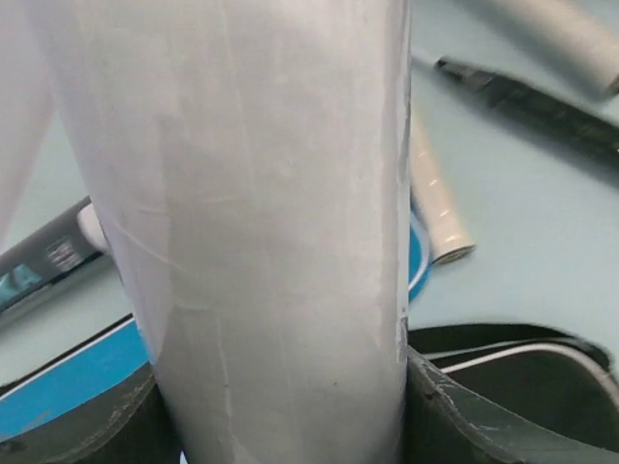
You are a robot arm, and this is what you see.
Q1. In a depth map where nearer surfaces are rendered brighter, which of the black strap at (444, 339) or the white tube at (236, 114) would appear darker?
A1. The black strap.

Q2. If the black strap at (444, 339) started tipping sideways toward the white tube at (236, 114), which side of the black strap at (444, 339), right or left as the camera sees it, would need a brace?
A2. Left.

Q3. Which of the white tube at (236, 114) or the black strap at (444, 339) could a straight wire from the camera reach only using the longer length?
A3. The black strap.

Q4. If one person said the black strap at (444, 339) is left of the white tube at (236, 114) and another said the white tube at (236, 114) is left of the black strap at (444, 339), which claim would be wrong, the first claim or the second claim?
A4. The first claim.

